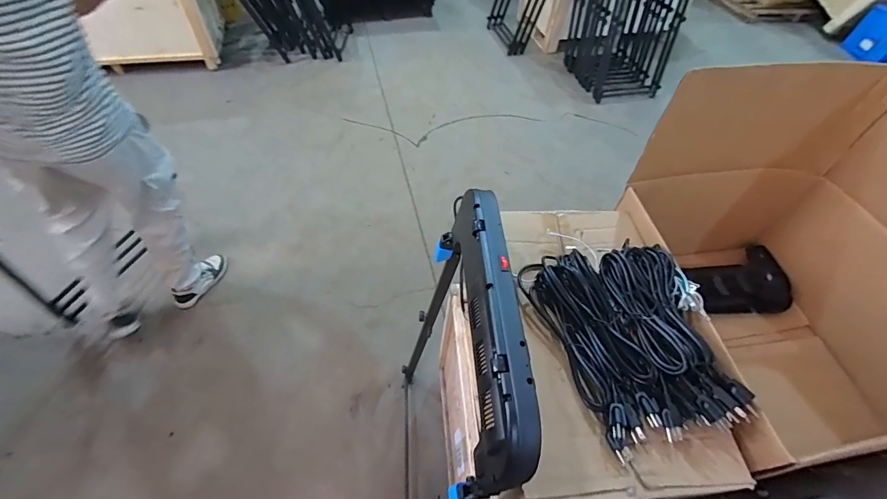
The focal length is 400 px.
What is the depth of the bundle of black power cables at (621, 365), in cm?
67.8
